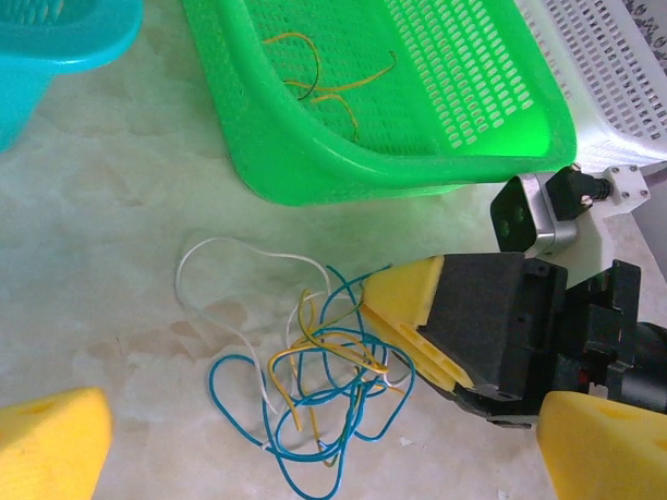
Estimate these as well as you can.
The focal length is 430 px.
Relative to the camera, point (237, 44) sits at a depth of 0.164 m.
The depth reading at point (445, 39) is 0.369 m.
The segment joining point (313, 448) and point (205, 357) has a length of 0.072 m.
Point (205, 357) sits 0.205 m from the camera.
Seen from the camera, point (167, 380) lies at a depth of 0.192 m.
